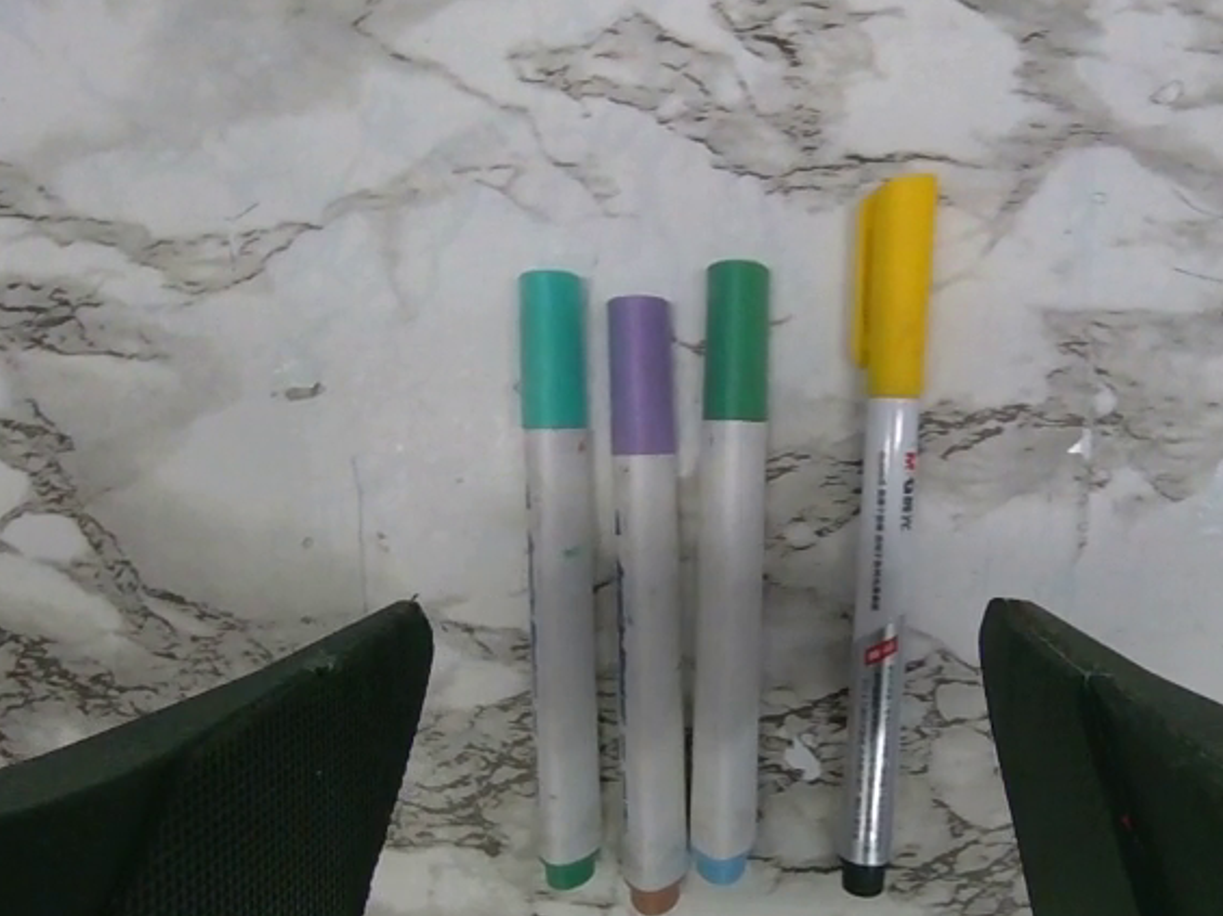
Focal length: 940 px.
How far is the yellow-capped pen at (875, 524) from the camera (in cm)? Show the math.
Physical size: about 14.1 cm
Endpoints: (851, 892), (899, 177)
Size in pixels = sqrt((899 - 851)^2 + (892 - 177)^2) = 717 px
Depth = focal length * physical size / size in pixels = 940 * 14.1 / 717 = 18.5 cm
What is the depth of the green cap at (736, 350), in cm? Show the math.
Physical size: about 3.0 cm
Endpoints: (735, 418), (738, 260)
Size in pixels = sqrt((738 - 735)^2 + (418 - 260)^2) = 158 px
Depth = focal length * physical size / size in pixels = 940 * 3.0 / 158 = 17.8 cm
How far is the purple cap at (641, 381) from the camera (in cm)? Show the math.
Physical size: about 3.0 cm
Endpoints: (638, 295), (645, 453)
Size in pixels = sqrt((645 - 638)^2 + (453 - 295)^2) = 158 px
Depth = focal length * physical size / size in pixels = 940 * 3.0 / 158 = 17.8 cm
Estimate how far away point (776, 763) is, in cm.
19.5
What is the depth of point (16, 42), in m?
0.19
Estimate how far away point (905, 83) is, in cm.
18.3
